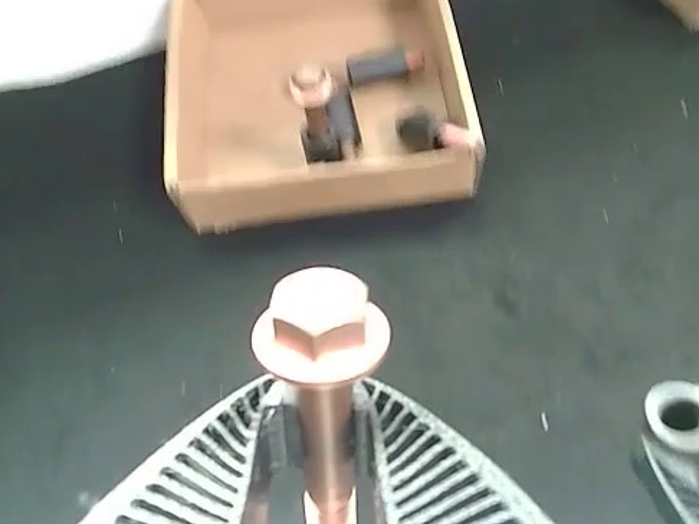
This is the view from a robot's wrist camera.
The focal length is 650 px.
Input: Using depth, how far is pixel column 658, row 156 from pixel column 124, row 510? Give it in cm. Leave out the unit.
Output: 37.1
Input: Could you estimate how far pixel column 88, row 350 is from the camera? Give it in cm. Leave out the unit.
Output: 37.6
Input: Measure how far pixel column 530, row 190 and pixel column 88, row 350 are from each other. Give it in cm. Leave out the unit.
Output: 27.0
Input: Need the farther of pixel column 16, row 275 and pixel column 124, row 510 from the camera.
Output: pixel column 16, row 275
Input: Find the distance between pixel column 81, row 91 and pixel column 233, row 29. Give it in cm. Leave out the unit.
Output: 12.5
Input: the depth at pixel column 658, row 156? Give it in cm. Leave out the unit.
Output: 37.6
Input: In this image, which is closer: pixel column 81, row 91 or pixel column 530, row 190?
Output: pixel column 530, row 190
